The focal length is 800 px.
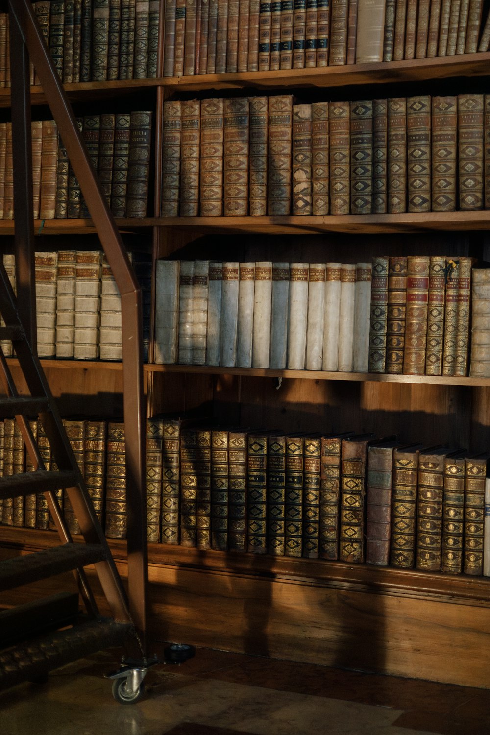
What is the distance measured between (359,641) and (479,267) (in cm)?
105

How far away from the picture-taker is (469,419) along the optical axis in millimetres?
2248

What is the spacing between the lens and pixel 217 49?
2.15 meters

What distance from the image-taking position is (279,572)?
2.14m

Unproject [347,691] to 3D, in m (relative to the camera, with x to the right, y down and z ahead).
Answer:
(0.25, 0.79, 1.94)

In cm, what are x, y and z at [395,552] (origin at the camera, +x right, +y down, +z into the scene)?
(39, 48, 205)

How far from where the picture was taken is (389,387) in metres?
2.34

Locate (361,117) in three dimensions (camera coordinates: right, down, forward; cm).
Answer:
(30, -64, 204)

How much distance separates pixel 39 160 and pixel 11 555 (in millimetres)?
1200

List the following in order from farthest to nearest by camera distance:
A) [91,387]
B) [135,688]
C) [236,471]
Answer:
[91,387] > [236,471] > [135,688]

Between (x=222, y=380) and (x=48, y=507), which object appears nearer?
(x=48, y=507)

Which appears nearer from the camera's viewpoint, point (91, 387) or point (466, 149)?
point (466, 149)

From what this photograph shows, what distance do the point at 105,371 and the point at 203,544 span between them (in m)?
0.72

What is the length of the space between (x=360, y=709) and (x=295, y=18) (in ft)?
5.64

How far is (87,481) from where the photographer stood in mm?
2320

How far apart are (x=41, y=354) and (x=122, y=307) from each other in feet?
2.08

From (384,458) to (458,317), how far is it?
40 centimetres

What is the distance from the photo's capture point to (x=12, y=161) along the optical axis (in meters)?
2.33

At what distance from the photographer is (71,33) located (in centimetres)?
228

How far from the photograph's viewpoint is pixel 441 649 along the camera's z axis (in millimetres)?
2008

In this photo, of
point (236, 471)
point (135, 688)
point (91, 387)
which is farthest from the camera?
point (91, 387)

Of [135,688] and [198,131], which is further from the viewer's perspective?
[198,131]

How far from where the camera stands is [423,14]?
6.46 feet
